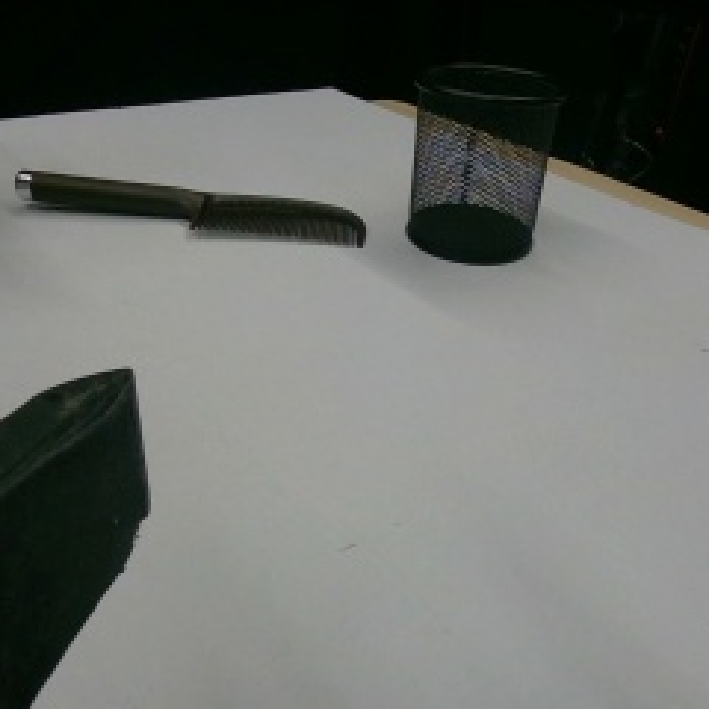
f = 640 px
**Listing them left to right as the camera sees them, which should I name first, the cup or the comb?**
the comb

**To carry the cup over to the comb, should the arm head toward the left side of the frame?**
yes

